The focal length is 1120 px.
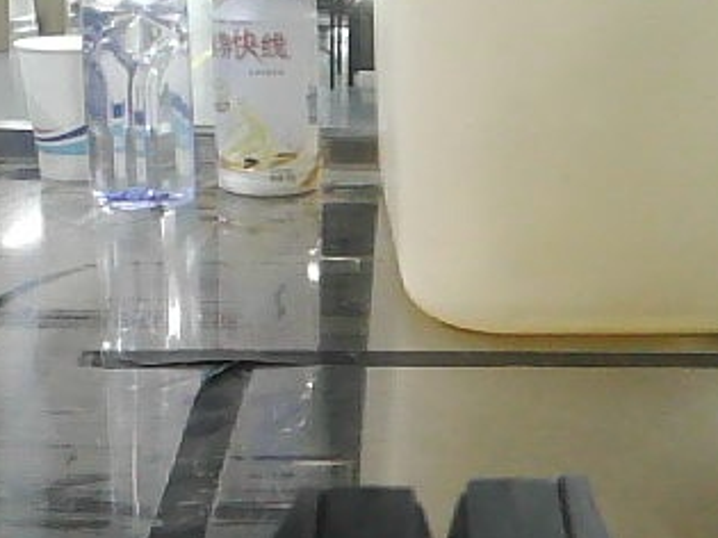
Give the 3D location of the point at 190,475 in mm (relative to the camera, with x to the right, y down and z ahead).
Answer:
(-51, 63, 345)

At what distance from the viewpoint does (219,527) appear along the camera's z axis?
314mm

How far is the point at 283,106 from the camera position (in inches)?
26.25

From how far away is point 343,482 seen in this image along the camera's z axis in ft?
1.127

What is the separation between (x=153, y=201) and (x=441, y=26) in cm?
27.9

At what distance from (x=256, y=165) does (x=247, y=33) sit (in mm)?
76

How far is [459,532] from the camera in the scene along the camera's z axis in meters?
0.100

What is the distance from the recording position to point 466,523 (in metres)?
0.100

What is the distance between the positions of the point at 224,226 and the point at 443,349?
0.205 m

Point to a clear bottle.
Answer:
[131, 14]

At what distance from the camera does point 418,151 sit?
448 millimetres

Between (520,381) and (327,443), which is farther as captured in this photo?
(520,381)

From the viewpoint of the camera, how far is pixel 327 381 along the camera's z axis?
41.5cm

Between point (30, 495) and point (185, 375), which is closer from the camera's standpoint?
point (30, 495)

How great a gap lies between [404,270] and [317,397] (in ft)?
0.323

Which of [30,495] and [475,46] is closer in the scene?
[30,495]

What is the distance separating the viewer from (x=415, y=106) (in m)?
0.441

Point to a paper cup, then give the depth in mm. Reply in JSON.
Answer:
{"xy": [51, 106], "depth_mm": 700}

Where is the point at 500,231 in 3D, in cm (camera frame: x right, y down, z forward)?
(5.6, -1.5, 44.0)

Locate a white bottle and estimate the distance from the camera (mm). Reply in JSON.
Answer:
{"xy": [267, 37], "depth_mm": 653}
